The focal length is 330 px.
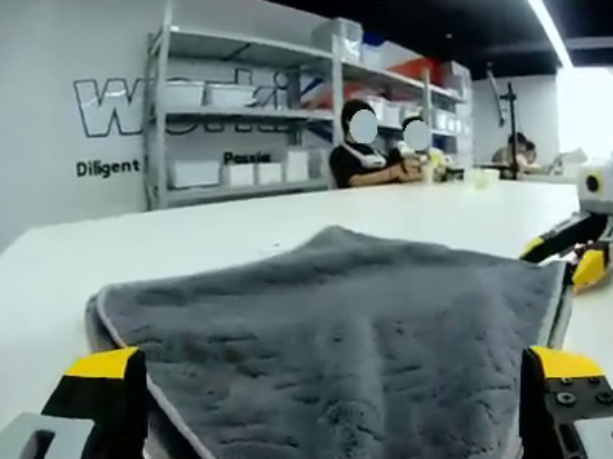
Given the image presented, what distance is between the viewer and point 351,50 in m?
2.698

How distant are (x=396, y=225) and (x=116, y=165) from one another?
231.1 cm

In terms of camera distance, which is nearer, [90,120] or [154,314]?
[154,314]

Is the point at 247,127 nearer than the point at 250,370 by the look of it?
No

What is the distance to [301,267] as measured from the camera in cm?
31.8

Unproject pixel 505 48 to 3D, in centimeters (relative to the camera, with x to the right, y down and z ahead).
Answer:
(296.5, -269.9, 366.0)

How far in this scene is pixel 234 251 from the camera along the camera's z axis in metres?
0.466

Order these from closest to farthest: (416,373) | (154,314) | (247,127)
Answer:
1. (416,373)
2. (154,314)
3. (247,127)

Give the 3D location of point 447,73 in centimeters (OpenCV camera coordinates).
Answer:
(216.7, -242.0, 430.5)

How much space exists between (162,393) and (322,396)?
0.290 ft

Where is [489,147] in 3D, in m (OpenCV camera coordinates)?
(3.084, -1.375, 4.783)

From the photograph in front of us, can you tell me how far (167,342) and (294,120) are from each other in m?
2.915

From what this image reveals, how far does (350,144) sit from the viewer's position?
1838 mm

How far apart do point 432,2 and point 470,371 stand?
385.2 centimetres

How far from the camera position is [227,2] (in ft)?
7.956

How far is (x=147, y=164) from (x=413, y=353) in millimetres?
2556

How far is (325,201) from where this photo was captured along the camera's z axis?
979 mm

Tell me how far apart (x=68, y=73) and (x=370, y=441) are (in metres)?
2.733

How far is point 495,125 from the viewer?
466.2 cm

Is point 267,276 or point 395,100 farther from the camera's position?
point 395,100

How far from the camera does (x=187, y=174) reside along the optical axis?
2.239 meters

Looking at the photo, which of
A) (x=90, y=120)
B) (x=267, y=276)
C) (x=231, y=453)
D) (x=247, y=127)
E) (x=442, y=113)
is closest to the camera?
(x=231, y=453)

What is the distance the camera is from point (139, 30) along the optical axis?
2.025 metres
